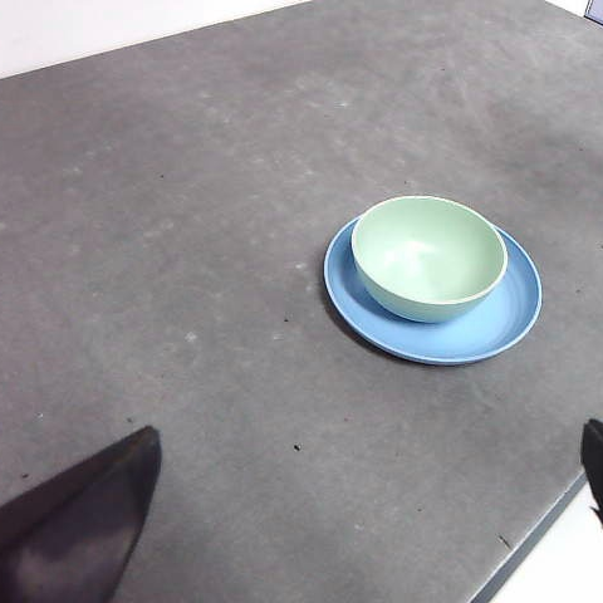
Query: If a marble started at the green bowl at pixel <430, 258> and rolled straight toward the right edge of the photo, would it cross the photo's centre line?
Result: No.
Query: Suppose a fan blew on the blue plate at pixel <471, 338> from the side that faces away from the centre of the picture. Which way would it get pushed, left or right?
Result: Left.
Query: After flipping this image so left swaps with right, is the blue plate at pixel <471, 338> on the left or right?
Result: Left.
